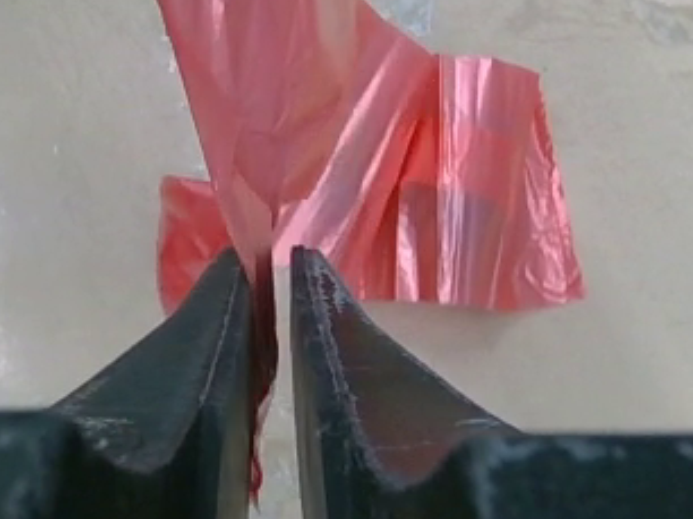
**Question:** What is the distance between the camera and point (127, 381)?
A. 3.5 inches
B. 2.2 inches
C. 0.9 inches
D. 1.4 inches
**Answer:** A.

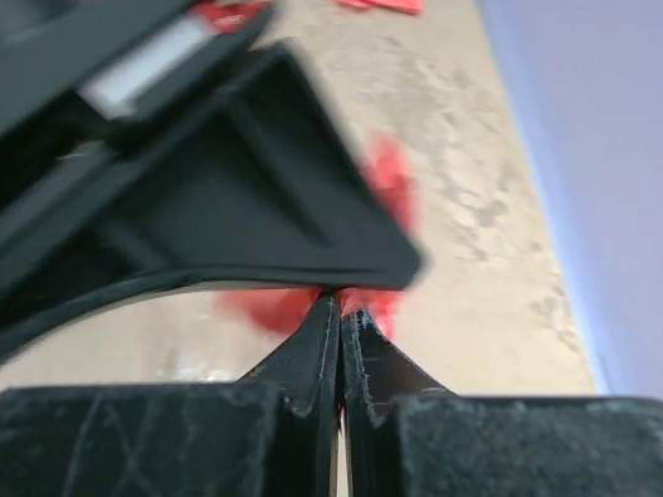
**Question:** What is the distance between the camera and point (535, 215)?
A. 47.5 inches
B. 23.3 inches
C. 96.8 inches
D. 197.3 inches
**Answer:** B.

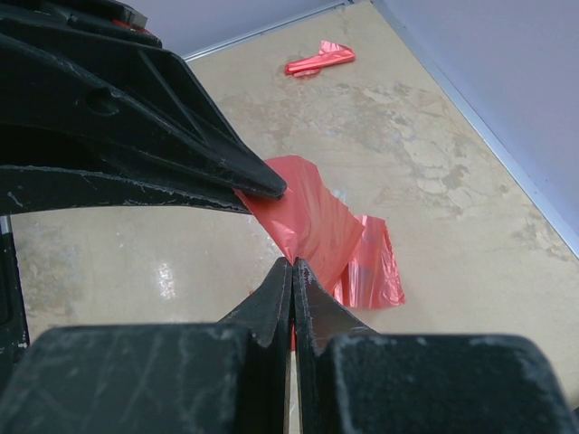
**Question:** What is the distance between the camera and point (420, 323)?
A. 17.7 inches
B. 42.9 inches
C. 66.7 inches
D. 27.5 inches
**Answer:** A.

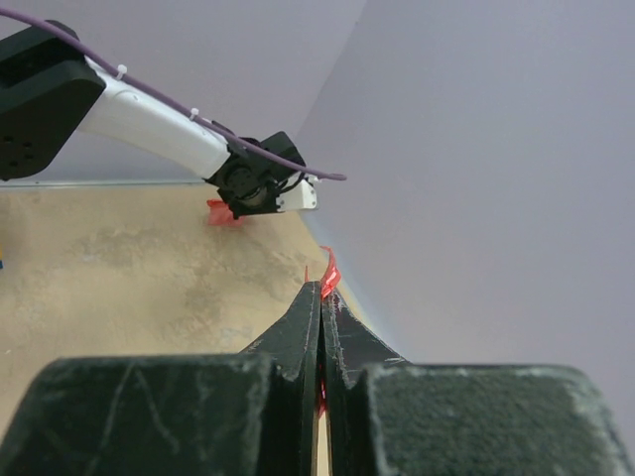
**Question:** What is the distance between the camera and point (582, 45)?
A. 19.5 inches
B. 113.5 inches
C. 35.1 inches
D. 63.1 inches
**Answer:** A.

